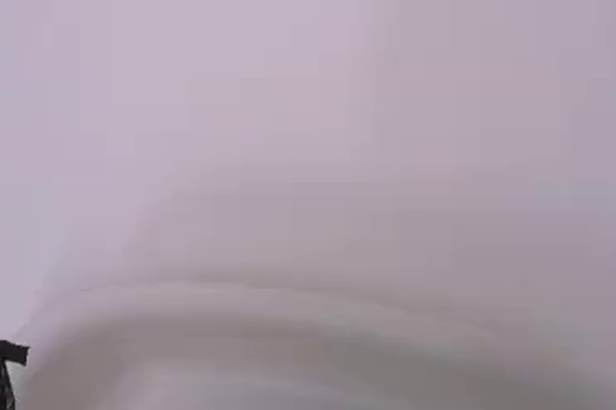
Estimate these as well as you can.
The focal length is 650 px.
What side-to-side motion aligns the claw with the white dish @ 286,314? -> 0.010 metres to the left.
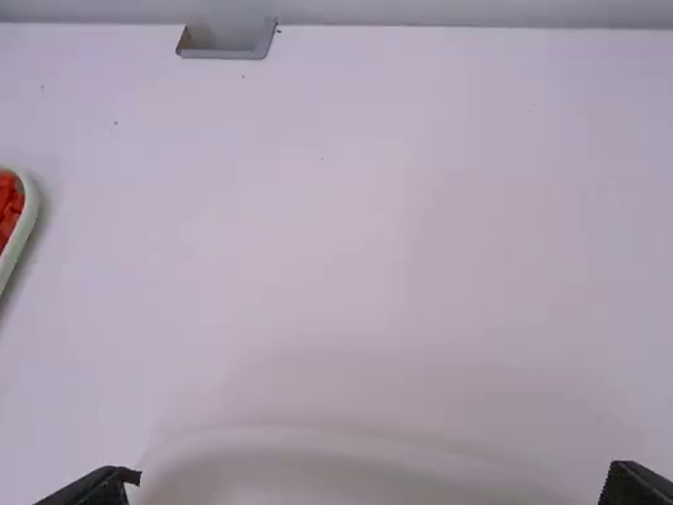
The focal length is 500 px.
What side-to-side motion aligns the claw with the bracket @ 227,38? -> 0.098 metres to the left.
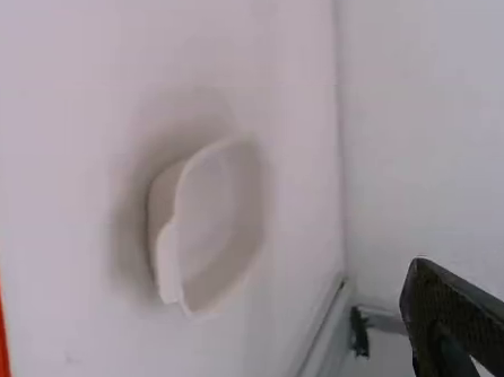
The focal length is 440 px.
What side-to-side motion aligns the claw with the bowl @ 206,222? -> 0.019 metres to the right.
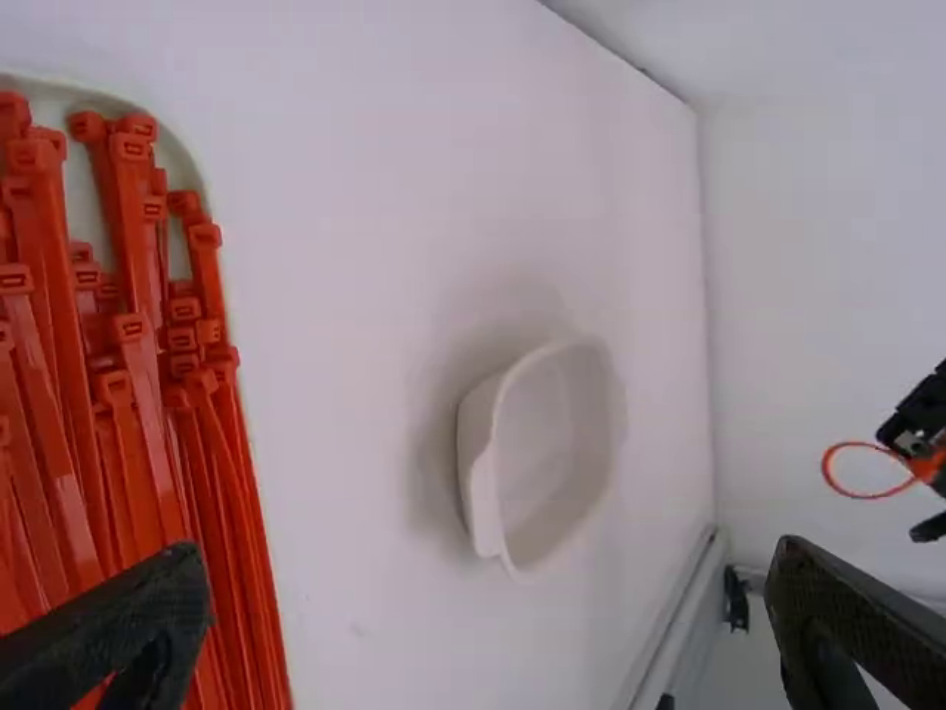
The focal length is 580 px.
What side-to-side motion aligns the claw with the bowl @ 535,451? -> 0.038 metres to the right.
